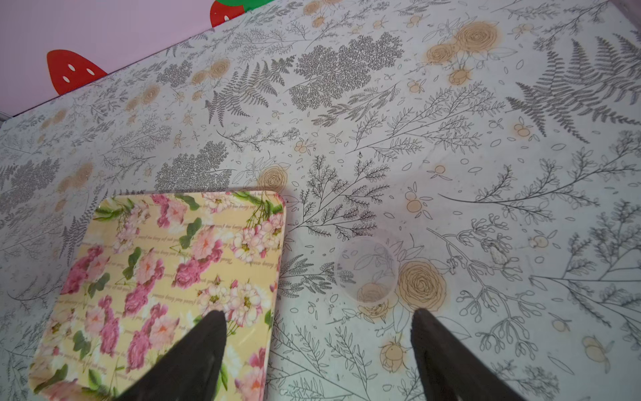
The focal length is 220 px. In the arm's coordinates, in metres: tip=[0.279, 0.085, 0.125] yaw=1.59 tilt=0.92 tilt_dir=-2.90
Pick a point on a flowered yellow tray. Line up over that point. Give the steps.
Flowered yellow tray: pixel (166, 277)
Going straight down, the gripper lands at: (355, 316)
Gap right in the picture: about -0.214 m
Gap up in the picture: about 0.033 m
Picture right, in the arm's axes = (cos(yaw), sin(yaw)) = (cos(1.59), sin(1.59)) = (-0.019, 1.000)
Picture up, in the arm's axes = (-sin(yaw), cos(yaw)) = (-1.000, -0.019)
Move = gap right * picture right + gap up * picture up = -0.214 * (-0.019, 1.000) + 0.033 * (-1.000, -0.019) = (-0.029, -0.215) m
Target = tip + move = (0.279, 0.085) + (-0.029, -0.215) = (0.250, -0.130) m
Length of the move = sqrt((-0.029)^2 + (-0.215)^2) = 0.217 m
Lined up before moving (within 0.02 m)? 0.217 >= 0.02, so no
